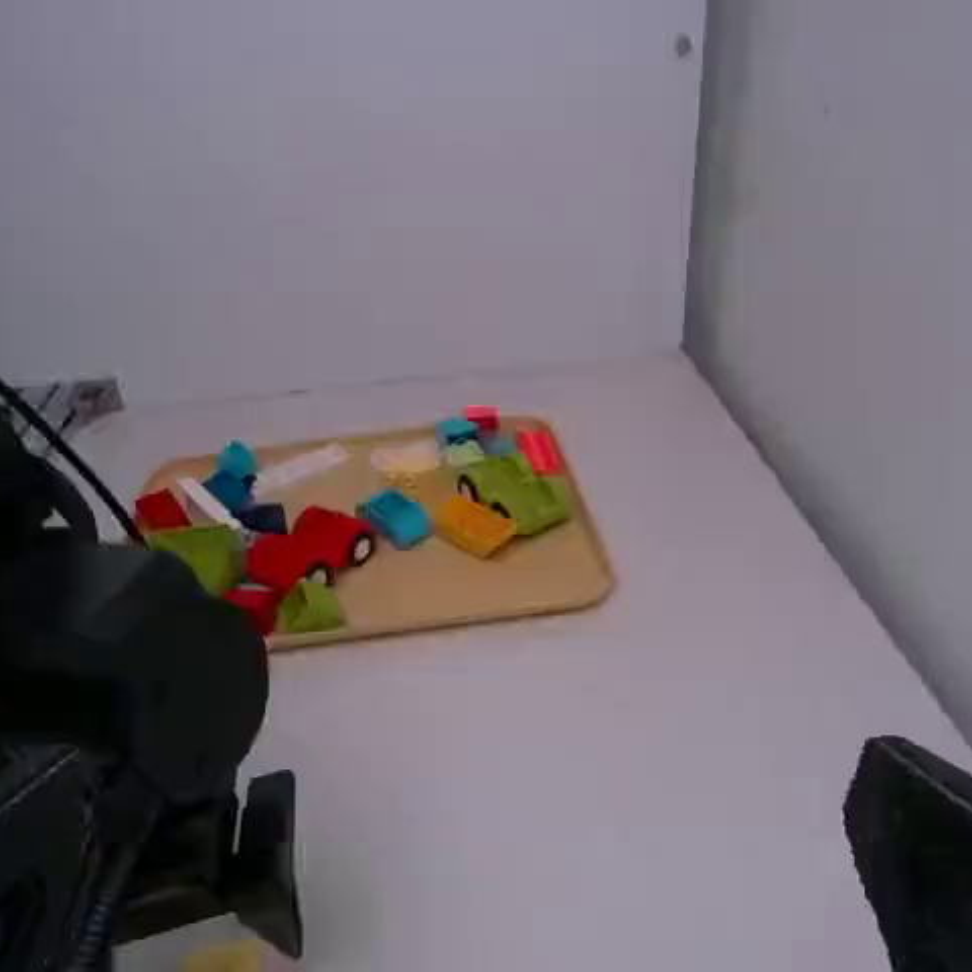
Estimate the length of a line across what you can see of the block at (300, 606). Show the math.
Physical size ≈ 4.4 cm
Endpoints: (279, 609), (339, 602)
Size in pixels = sqrt((339 - 279)^2 + (609 - 602)^2) = 60 px
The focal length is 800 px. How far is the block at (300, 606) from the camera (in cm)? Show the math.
Depth = focal length * physical size / size in pixels = 800 * 4.4 / 60 = 58.7 cm
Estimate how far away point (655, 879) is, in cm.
40.2
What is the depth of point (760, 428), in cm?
76.5
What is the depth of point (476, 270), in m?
0.826
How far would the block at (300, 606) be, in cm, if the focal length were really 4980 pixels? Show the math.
Depth = focal length * physical size / size in pixels = 4980 * 4.4 / 60 = 365.2 cm
